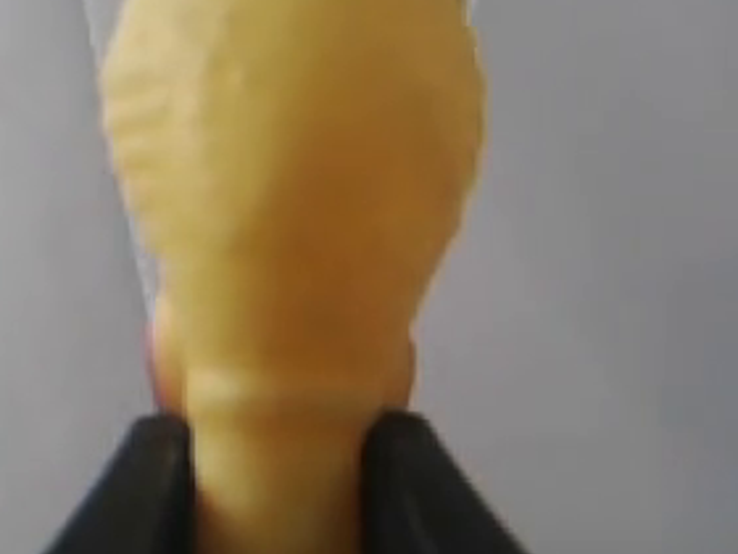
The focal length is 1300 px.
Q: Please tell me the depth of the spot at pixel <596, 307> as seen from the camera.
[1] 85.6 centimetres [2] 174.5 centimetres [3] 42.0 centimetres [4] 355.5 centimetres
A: 3
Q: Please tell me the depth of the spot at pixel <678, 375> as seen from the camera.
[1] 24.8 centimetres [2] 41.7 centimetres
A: 2
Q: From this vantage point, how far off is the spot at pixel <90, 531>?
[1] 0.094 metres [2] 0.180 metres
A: 1
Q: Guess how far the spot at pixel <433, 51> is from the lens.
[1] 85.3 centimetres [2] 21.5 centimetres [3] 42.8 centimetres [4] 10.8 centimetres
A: 4
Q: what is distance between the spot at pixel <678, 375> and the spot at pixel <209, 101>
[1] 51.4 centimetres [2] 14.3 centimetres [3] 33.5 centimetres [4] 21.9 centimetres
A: 3
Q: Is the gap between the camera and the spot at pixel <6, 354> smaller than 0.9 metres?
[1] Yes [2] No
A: 1
